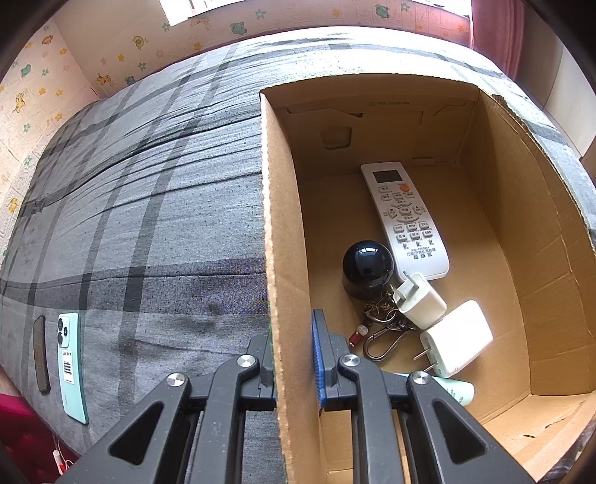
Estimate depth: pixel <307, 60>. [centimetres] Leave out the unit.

38

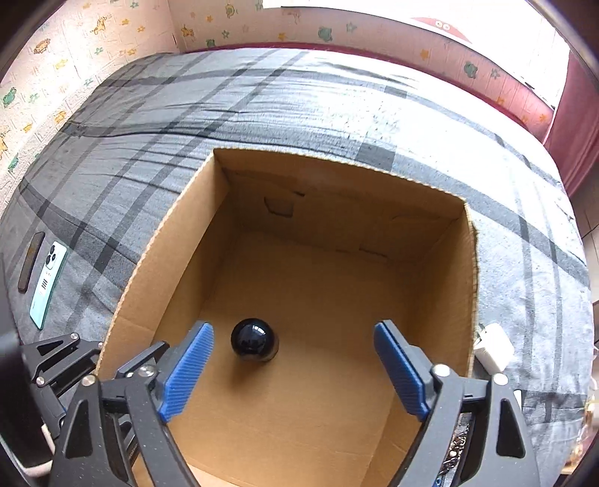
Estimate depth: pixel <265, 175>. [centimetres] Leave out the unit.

19

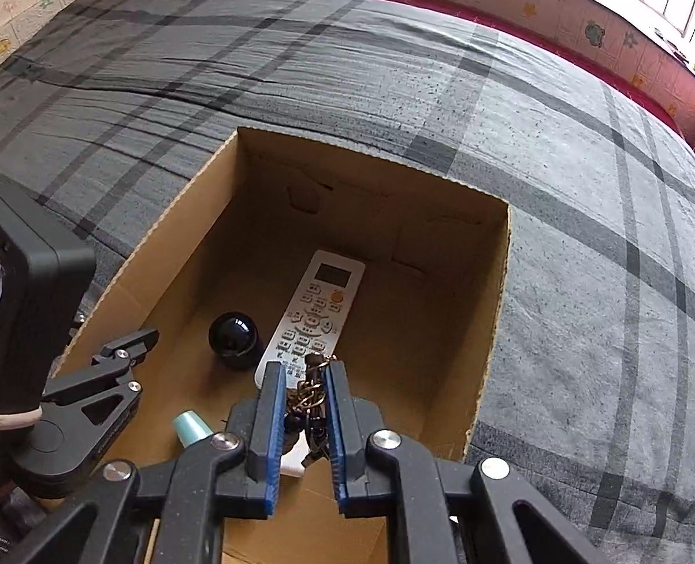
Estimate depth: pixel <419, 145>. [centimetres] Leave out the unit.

41

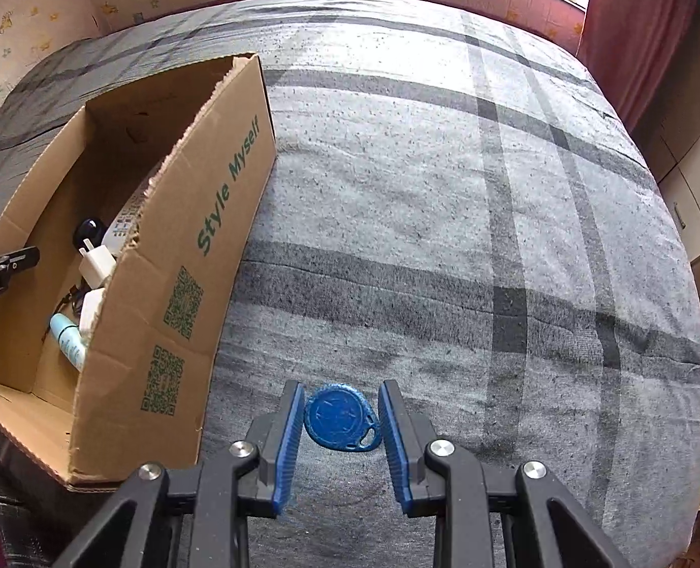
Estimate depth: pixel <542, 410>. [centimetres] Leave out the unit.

18

